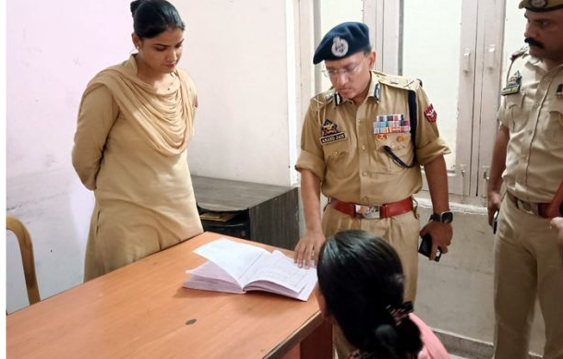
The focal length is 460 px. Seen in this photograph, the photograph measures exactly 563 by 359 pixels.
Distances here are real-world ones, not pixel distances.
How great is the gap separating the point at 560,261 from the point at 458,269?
0.78 meters

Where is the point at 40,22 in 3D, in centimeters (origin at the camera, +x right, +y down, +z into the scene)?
(-112, -73, 217)

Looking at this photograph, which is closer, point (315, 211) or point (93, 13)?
point (315, 211)

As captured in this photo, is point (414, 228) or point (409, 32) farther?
point (409, 32)

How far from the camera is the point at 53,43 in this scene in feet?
7.31

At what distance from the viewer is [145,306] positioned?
1.27m

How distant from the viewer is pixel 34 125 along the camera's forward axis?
221cm

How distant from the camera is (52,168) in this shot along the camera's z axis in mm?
2315

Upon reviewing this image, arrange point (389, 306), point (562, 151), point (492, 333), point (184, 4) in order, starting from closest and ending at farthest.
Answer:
1. point (389, 306)
2. point (562, 151)
3. point (492, 333)
4. point (184, 4)

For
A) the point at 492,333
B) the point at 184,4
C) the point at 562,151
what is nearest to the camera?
the point at 562,151

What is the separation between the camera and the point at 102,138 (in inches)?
64.1

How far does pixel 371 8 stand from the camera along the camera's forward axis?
243 cm

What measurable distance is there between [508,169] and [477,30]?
0.81 m

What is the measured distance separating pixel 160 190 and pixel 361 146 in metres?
0.74

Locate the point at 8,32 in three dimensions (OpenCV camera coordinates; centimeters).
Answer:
(-120, -65, 206)

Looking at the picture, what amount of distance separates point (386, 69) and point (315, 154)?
97cm

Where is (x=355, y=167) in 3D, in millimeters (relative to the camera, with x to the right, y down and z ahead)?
(265, -43, 1630)

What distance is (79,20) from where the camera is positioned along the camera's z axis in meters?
2.32

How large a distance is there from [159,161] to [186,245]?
1.08 ft

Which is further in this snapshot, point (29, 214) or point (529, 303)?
point (29, 214)

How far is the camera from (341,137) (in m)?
1.65

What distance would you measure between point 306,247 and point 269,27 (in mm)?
1683

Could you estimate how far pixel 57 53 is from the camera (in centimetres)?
225
